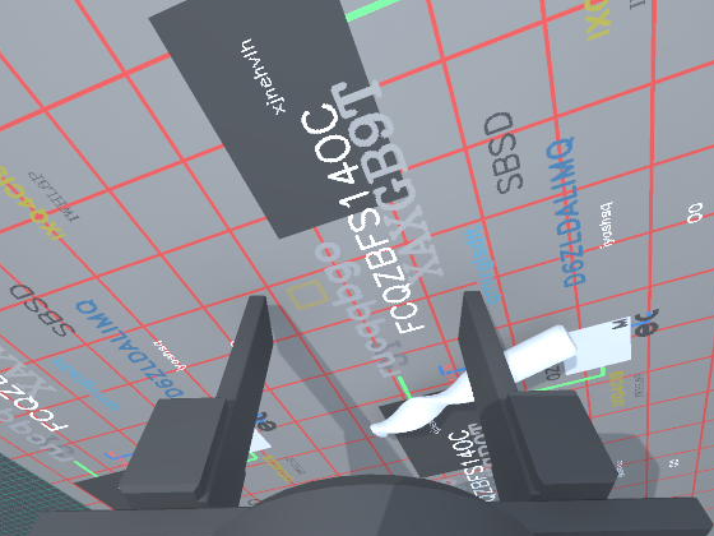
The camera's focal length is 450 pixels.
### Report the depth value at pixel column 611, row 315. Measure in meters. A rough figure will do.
0.16

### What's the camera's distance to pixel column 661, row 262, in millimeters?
145

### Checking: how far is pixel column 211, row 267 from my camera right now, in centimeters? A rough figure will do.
14

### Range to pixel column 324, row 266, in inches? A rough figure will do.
6

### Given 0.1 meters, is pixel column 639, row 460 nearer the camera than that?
no

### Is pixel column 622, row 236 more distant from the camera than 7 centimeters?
yes

